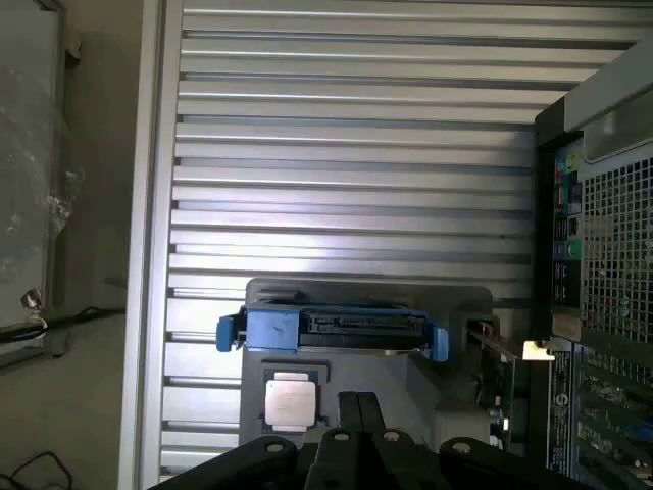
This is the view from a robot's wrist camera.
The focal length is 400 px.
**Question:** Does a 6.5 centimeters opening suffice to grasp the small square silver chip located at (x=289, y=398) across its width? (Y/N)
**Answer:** Y

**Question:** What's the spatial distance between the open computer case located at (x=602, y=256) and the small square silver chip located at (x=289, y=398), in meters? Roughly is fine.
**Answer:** 0.26 meters

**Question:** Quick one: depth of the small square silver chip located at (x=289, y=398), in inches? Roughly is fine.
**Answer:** 13 inches

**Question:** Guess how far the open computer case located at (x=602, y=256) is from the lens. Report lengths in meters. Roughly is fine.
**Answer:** 0.28 meters

